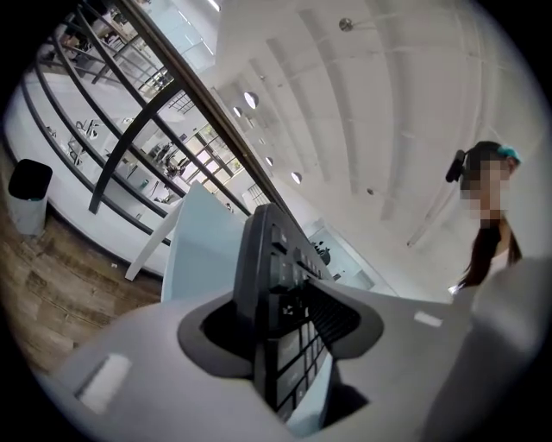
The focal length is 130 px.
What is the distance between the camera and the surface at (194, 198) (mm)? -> About 382 mm.
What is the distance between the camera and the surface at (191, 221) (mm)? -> About 295 mm.
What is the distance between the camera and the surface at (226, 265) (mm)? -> About 324 mm.
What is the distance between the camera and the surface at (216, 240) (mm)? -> About 360 mm.
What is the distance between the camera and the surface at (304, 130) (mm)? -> About 3742 mm.
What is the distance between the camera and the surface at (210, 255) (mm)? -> About 286 mm.
